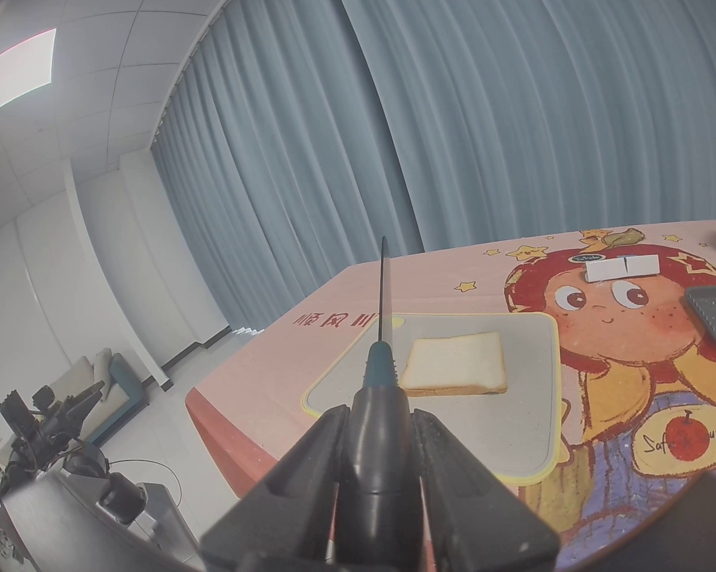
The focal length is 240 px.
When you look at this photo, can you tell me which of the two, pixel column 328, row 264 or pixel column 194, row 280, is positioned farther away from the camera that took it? Pixel column 194, row 280.
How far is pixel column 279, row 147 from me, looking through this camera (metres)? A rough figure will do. 1.3 metres.
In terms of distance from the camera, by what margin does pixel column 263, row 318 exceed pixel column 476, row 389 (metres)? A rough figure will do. 2.3 metres.
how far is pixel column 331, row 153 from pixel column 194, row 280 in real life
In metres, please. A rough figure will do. 2.8 metres.
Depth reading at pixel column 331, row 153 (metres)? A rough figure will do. 1.2 metres.
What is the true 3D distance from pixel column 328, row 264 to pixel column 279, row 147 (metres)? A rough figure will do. 0.8 metres.
